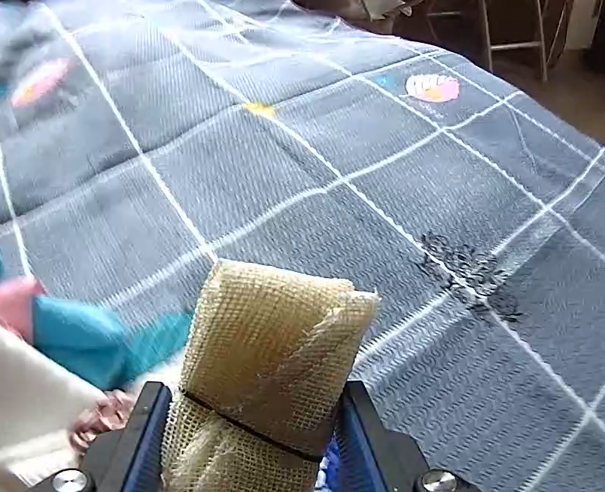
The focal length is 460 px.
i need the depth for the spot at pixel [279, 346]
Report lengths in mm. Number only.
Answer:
103
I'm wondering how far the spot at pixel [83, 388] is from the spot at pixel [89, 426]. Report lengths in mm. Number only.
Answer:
29
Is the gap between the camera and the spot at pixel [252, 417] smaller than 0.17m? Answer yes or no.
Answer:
Yes.
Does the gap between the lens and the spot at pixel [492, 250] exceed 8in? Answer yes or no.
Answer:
Yes.
